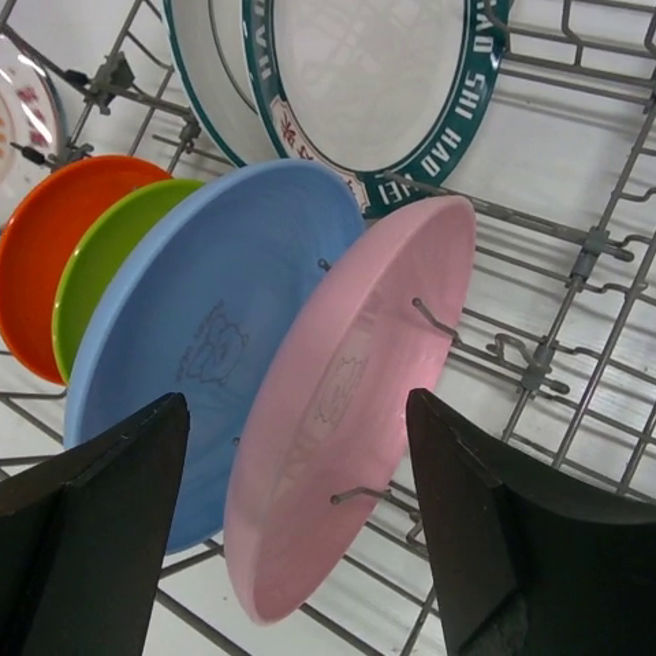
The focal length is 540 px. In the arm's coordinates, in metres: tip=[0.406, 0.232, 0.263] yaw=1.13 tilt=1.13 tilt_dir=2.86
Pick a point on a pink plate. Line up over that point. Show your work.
Pink plate: pixel (354, 397)
Going straight down, the gripper lands at: (421, 431)
Offset right in the picture ≈ -0.015 m
Offset up in the picture ≈ 0.013 m
Picture right, in the arm's axes = (cos(yaw), sin(yaw)) = (cos(1.13), sin(1.13)) = (0.427, 0.904)
Picture up, in the arm's axes = (-sin(yaw), cos(yaw)) = (-0.904, 0.427)
Move = offset right × picture right + offset up × picture up = -0.015 × (0.427, 0.904) + 0.013 × (-0.904, 0.427) = (-0.018, -0.008) m
New position = tip + move = (0.406, 0.232) + (-0.018, -0.008) = (0.388, 0.224) m
Distance to move = √((-0.018)² + (-0.008)²) = 0.01970 m
Already lined up (within 0.02 m)? 0.01970 < 0.02, so yes
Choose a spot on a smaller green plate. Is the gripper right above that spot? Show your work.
Smaller green plate: pixel (101, 267)
Going straight down, the gripper lands at: (421, 431)
Offset right in the picture ≈ -0.133 m
Offset up in the picture ≈ 0.080 m
Picture right, in the arm's axes = (cos(yaw), sin(yaw)) = (cos(1.13), sin(1.13)) = (0.427, 0.904)
Picture up, in the arm's axes = (-sin(yaw), cos(yaw)) = (-0.904, 0.427)
Move = offset right × picture right + offset up × picture up = -0.133 × (0.427, 0.904) + 0.080 × (-0.904, 0.427) = (-0.129, -0.086) m
New position = tip + move = (0.406, 0.232) + (-0.129, -0.086) = (0.277, 0.146) m
Distance to move = √((-0.129)² + (-0.086)²) = 0.155 m
Lined up (within 0.02 m)? 0.155 ≥ 0.02, so no
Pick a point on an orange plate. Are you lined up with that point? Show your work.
Orange plate: pixel (33, 246)
Going straight down, the gripper lands at: (421, 431)
Offset right in the picture ≈ -0.181 m
Offset up in the picture ≈ 0.097 m
Picture right, in the arm's axes = (cos(yaw), sin(yaw)) = (cos(1.13), sin(1.13)) = (0.427, 0.904)
Picture up, in the arm's axes = (-sin(yaw), cos(yaw)) = (-0.904, 0.427)
Move = offset right × picture right + offset up × picture up = -0.181 × (0.427, 0.904) + 0.097 × (-0.904, 0.427) = (-0.165, -0.122) m
New position = tip + move = (0.406, 0.232) + (-0.165, -0.122) = (0.241, 0.110) m
Distance to move = √((-0.165)² + (-0.122)²) = 0.205 m
Lined up (within 0.02 m)? 0.205 ≥ 0.02, so no
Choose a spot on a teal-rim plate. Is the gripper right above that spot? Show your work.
Teal-rim plate: pixel (381, 82)
Going straight down, the gripper lands at: (421, 431)
Offset right in the picture ≈ 0.004 m
Offset up in the picture ≈ 0.191 m
Picture right, in the arm's axes = (cos(yaw), sin(yaw)) = (cos(1.13), sin(1.13)) = (0.427, 0.904)
Picture up, in the arm's axes = (-sin(yaw), cos(yaw)) = (-0.904, 0.427)
Move = offset right × picture right + offset up × picture up = 0.004 × (0.427, 0.904) + 0.191 × (-0.904, 0.427) = (-0.171, 0.085) m
New position = tip + move = (0.406, 0.232) + (-0.171, 0.085) = (0.235, 0.317) m
Distance to move = √((-0.171)² + 0.085²) = 0.191 m
Lined up (within 0.02 m)? 0.191 ≥ 0.02, so no
